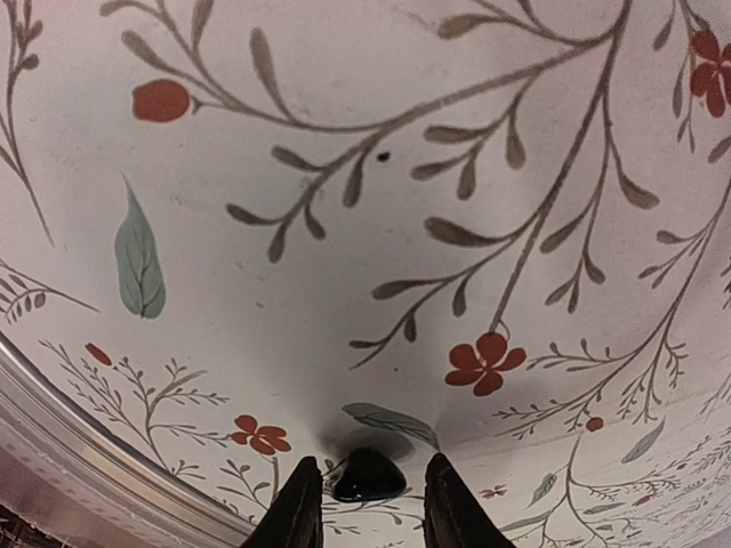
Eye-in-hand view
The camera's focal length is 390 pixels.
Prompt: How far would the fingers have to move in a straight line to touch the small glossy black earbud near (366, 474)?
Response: 5 millimeters

